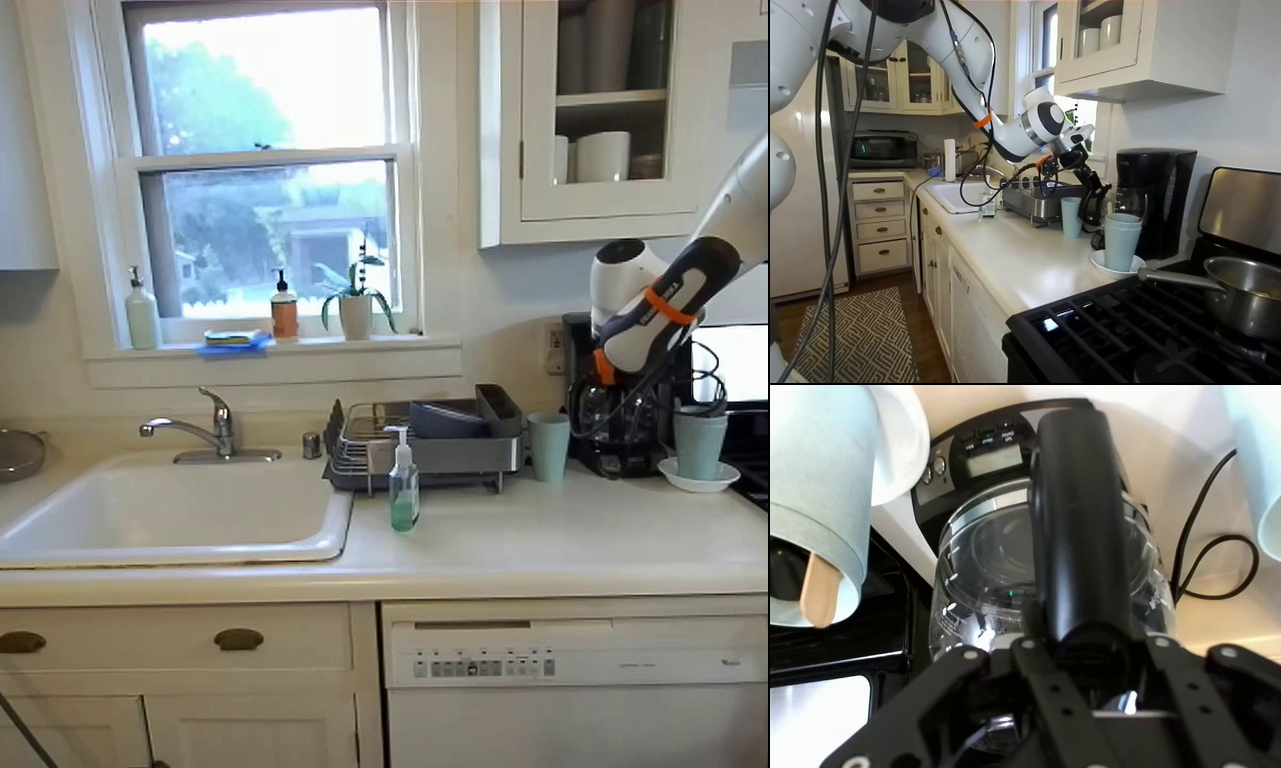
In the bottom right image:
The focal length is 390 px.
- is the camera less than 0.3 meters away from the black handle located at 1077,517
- yes
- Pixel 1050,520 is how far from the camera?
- 0.14 meters
